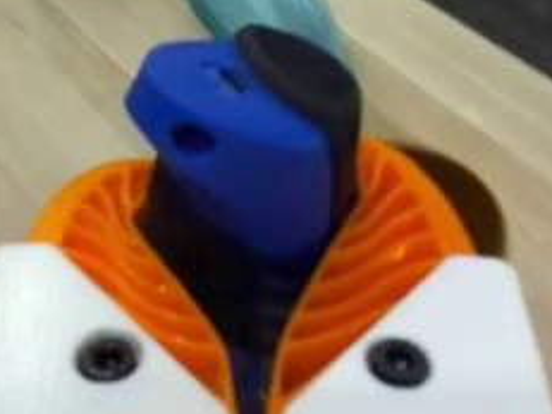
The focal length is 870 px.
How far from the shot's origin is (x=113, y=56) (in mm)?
763

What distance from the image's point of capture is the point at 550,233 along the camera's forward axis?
2.217 ft

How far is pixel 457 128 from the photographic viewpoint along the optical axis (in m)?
0.74

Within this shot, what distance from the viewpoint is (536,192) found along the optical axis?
0.70 metres

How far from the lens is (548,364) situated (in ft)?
2.02

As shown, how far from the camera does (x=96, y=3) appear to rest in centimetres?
81.3

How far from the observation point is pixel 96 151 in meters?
0.69

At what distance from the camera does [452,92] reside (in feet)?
2.51
